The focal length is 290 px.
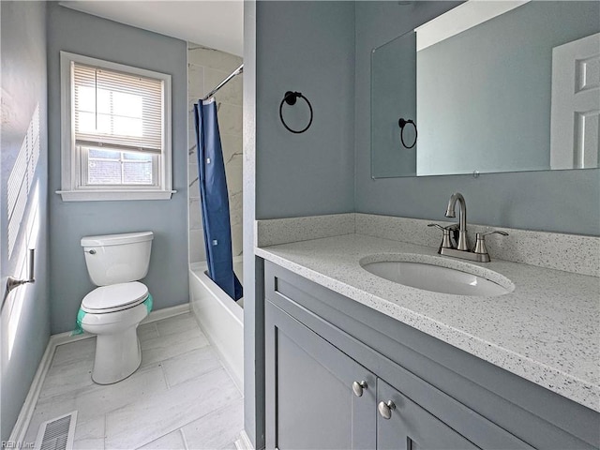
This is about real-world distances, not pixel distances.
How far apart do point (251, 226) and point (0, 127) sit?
1.03m

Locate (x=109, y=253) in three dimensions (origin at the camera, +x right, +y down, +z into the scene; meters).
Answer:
(-1.40, 0.21, 2.13)

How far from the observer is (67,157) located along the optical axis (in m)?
2.11

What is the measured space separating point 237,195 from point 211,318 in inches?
47.9

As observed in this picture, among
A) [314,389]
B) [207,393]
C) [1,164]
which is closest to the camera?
[314,389]

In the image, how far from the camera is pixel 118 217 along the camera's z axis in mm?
2314

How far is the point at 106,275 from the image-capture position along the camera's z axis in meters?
2.14

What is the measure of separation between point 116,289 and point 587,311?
90.3 inches

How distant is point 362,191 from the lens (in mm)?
1508

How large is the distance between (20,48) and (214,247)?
5.07ft

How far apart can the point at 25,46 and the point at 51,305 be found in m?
1.69

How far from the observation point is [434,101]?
1232mm

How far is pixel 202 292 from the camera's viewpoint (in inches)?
91.2

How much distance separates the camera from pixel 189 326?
95.8 inches

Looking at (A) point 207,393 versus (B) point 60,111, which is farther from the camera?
(B) point 60,111

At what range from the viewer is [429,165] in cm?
122

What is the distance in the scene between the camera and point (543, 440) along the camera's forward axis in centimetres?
43

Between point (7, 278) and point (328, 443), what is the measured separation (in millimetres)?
1356

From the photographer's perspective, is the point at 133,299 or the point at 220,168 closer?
the point at 133,299

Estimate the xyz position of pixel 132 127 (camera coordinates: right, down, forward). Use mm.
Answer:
(-1372, -803, 2375)

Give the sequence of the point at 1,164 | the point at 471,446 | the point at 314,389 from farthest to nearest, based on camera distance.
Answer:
the point at 1,164 → the point at 314,389 → the point at 471,446

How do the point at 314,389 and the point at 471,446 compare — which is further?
the point at 314,389

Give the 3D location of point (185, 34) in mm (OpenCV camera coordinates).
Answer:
(-963, -1599, 2428)
